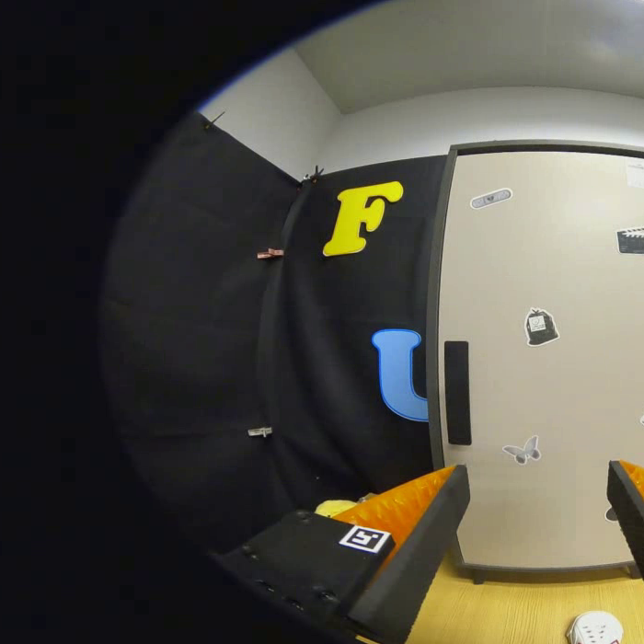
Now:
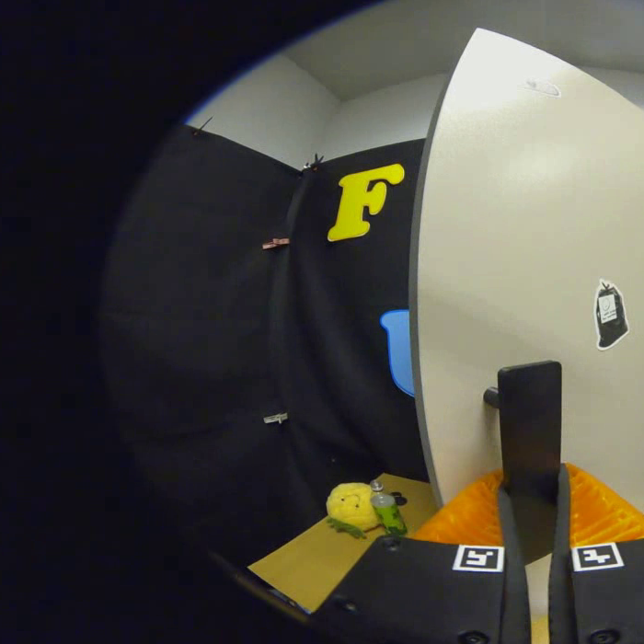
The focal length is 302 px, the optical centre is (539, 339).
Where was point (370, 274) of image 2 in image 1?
[360, 292]
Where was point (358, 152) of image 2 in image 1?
[358, 167]
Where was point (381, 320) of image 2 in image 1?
[372, 339]
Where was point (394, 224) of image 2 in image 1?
[390, 242]
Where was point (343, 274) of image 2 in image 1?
[334, 291]
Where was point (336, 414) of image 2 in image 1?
[323, 430]
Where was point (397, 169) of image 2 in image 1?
[396, 187]
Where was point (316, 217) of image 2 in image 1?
[312, 230]
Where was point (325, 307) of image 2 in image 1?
[317, 322]
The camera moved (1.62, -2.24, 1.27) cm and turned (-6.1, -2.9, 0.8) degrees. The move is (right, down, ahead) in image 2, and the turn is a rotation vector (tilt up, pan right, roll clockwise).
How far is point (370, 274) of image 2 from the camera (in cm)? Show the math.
Same point in image 1: (360, 292)
Lens distortion: too large to triangulate
Depth by eye ≈ 82.1 cm
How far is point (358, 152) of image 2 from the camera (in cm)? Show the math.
Same point in image 1: (358, 167)
Lens distortion: too large to triangulate
Depth by eye ≈ 78.2 cm
